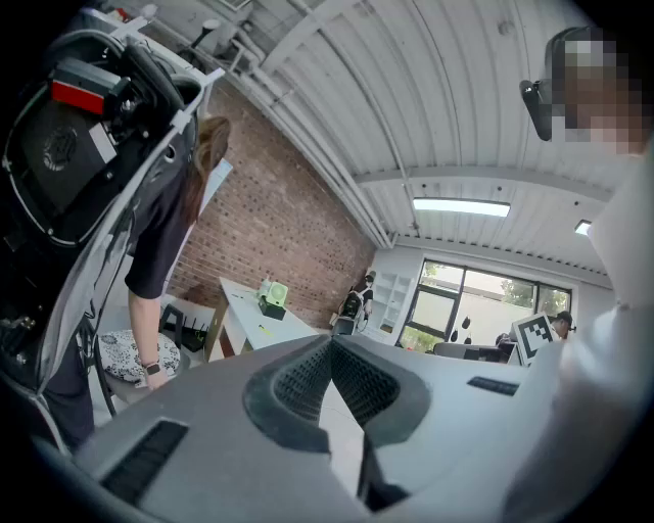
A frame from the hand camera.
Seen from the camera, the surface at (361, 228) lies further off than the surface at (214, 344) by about 2.2m.
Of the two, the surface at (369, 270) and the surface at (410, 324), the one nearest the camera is the surface at (410, 324).
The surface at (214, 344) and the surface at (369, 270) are 3.4m apart.
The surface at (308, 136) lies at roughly 1.5m from the camera.
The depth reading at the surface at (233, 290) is 1.1m.
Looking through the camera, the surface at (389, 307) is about 2.9m away.
